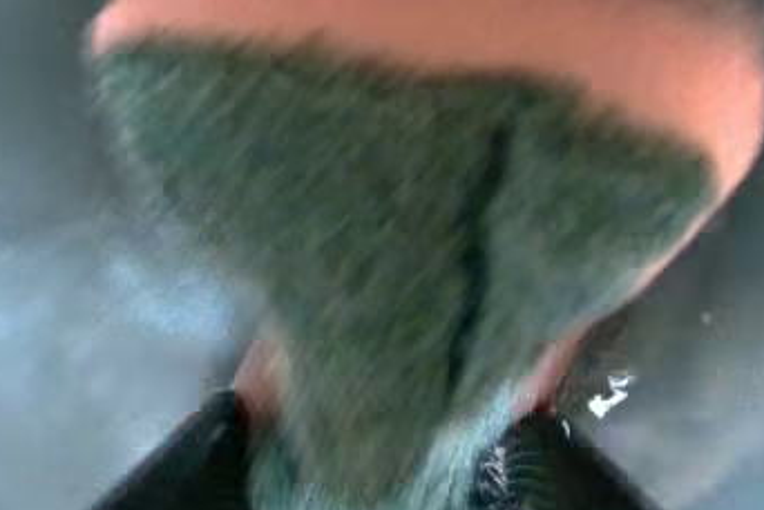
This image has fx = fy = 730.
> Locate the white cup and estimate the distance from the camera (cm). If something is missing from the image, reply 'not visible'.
not visible
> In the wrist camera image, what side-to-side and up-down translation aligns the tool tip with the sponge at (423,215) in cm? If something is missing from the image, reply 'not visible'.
0.5 cm to the right, 3.9 cm up
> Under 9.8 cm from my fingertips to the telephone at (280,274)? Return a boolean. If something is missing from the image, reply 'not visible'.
not visible
